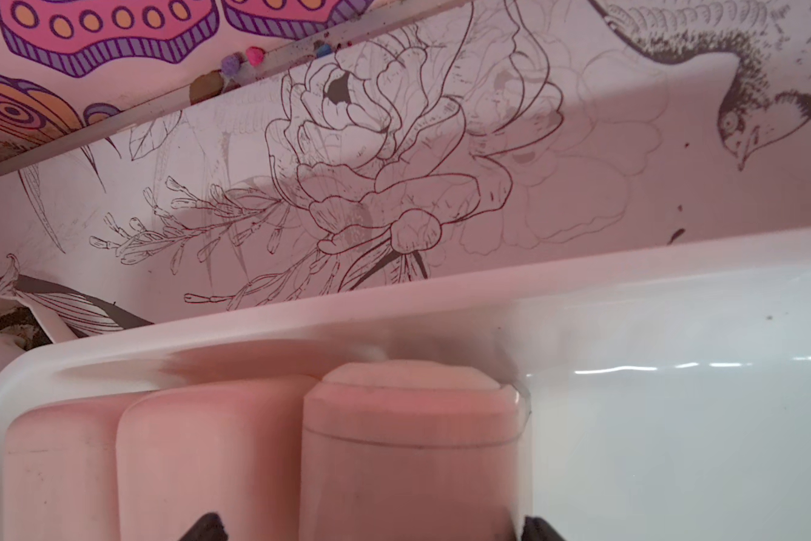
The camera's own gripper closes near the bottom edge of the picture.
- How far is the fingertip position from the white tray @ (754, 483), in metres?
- 0.124 m
